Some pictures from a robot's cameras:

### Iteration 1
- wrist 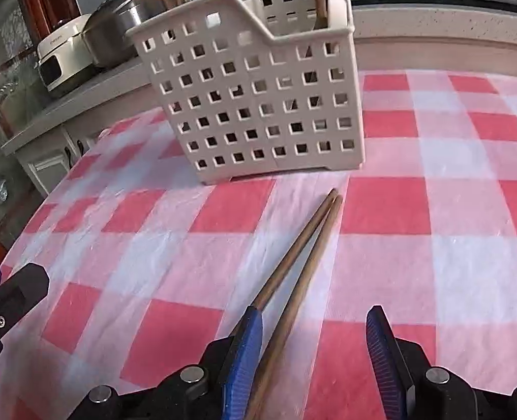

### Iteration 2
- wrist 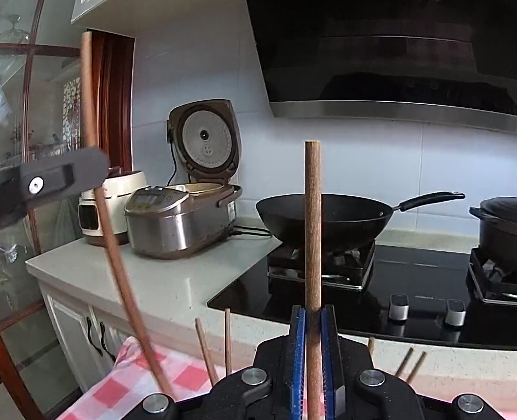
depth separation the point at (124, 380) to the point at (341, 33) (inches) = 7.1
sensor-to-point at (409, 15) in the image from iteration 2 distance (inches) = 22.3
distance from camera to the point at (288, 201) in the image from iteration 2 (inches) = 32.4
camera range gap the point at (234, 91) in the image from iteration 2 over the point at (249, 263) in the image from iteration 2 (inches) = 10.6
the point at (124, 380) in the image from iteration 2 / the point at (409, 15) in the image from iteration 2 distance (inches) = 38.3
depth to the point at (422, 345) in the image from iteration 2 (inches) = 15.9
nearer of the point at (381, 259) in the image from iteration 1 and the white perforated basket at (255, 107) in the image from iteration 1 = point at (381, 259) in the image from iteration 1
